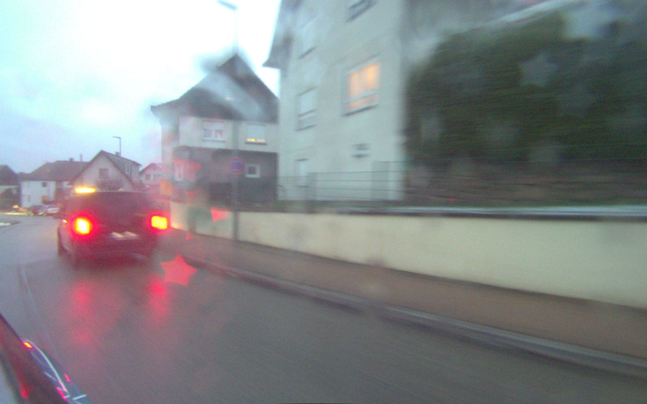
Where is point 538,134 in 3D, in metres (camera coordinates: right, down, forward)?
(4.27, -1.25, 6.51)

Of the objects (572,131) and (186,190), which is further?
(186,190)

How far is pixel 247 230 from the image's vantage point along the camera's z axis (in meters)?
11.6

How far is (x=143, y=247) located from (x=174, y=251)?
680mm

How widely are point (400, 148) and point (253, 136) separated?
58.9 feet

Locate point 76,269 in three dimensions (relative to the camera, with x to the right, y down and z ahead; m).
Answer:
(-5.55, 1.54, 7.71)

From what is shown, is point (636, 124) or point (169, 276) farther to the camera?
point (169, 276)

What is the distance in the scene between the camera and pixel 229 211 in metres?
13.5

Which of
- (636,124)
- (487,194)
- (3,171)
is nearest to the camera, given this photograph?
(636,124)

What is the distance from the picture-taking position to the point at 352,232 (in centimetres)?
766

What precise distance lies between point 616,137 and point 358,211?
5.10 m

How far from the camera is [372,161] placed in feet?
33.2

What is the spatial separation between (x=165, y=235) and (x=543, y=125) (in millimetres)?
8364

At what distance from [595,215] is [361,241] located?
13.4 ft

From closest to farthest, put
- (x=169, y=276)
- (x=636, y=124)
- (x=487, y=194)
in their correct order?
(x=636, y=124) < (x=487, y=194) < (x=169, y=276)

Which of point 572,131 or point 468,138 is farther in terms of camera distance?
point 468,138

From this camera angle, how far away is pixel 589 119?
233 inches

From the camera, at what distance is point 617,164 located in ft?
19.5

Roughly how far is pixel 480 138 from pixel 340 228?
12.1 ft

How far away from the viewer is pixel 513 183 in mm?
7092

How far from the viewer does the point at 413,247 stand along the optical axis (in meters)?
6.47

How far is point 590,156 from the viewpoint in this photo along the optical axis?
6.10 metres

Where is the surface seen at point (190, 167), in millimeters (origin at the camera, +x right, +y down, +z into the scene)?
(-6176, -1560, 16277)
